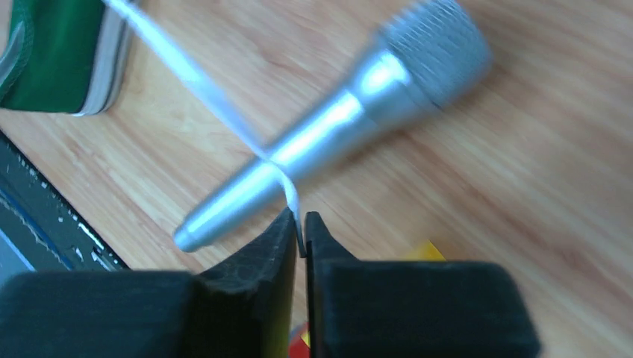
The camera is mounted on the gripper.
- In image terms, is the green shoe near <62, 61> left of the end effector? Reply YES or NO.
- YES
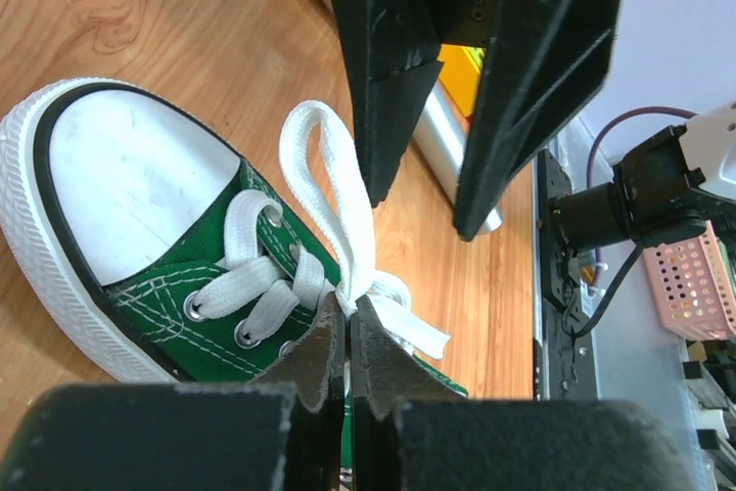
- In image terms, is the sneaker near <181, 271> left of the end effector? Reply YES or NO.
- YES
